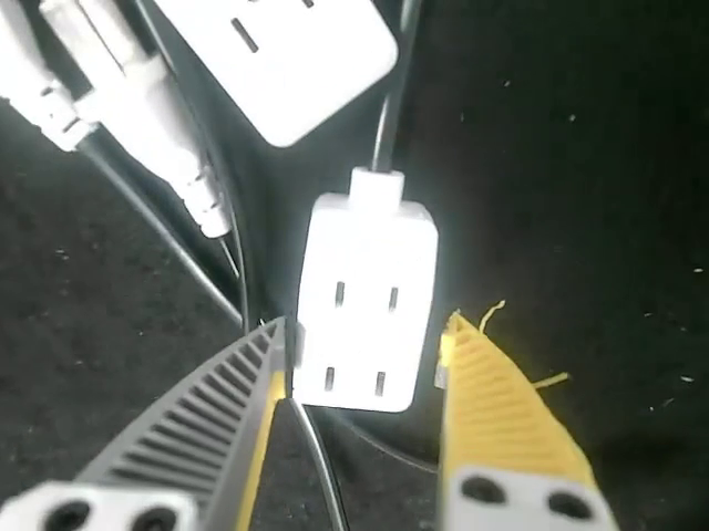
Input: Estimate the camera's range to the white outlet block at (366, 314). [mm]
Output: 111 millimetres
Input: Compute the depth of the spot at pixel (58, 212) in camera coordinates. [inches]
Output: 4.9 inches
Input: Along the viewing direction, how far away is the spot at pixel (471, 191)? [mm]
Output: 122 millimetres
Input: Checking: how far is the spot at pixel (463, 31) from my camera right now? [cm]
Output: 10.9 centimetres
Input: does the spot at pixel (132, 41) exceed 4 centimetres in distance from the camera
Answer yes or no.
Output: Yes
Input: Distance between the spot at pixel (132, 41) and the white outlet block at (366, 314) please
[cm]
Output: 7.4 centimetres
